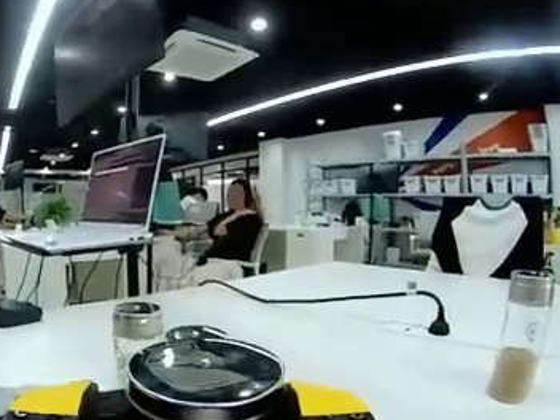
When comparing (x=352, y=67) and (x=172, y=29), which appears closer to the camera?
(x=172, y=29)

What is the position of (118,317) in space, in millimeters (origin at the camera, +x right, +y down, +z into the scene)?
(-136, 93, 255)

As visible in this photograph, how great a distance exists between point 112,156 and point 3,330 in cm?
62.2

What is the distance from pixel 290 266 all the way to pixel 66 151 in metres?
3.98

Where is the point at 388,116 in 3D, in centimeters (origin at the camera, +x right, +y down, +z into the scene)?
(193.0, -157.3, 543.3)

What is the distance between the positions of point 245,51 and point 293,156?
317.3 cm

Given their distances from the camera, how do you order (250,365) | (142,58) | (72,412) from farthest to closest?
(142,58) → (250,365) → (72,412)

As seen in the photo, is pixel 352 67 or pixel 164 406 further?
pixel 352 67

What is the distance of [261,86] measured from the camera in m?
4.77

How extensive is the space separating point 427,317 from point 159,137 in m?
0.70

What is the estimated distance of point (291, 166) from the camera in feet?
20.12

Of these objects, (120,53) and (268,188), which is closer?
(120,53)

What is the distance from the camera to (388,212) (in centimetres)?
389.2

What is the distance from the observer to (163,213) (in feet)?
6.28

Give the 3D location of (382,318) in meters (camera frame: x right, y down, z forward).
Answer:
(0.187, 0.181, 0.549)

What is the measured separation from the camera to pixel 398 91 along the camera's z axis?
15.998 feet

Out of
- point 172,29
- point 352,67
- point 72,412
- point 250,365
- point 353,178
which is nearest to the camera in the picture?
point 72,412

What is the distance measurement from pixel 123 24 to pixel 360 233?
4.02 meters

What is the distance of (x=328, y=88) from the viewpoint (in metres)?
4.16

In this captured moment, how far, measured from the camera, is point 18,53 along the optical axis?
2.61 metres

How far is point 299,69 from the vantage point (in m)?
4.27

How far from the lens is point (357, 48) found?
12.250 ft

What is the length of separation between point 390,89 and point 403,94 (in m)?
0.26
